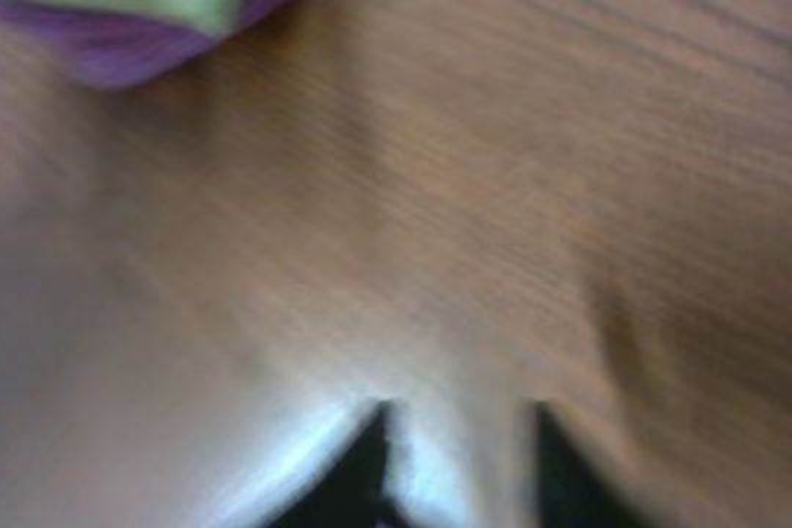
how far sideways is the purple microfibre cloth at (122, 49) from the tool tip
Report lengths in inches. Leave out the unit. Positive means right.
-6
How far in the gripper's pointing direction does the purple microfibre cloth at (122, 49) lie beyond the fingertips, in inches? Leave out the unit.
7
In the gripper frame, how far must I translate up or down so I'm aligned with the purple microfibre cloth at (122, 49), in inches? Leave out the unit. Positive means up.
3
